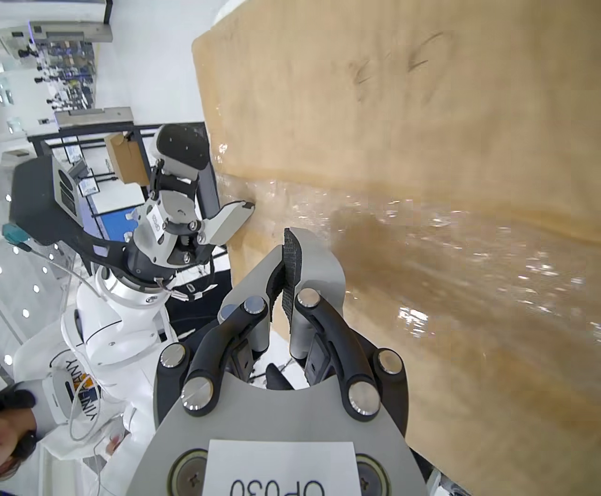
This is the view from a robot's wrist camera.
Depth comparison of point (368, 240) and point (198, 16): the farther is point (198, 16).
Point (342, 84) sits 0.089 meters from the camera.
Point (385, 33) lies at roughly 0.071 meters from the camera.
